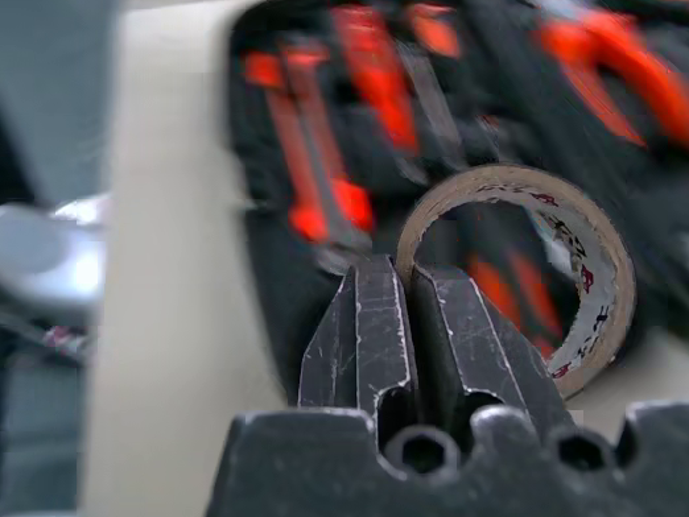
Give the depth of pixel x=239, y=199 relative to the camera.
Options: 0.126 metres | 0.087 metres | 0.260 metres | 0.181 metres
0.260 metres
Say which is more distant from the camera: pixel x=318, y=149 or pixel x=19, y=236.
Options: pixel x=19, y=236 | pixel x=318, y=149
pixel x=19, y=236
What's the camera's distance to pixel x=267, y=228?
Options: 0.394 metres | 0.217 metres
0.217 metres
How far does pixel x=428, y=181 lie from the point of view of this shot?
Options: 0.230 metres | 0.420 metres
0.230 metres
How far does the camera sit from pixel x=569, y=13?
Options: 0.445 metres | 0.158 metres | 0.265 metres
0.265 metres
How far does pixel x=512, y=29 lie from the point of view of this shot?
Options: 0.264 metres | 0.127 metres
0.264 metres
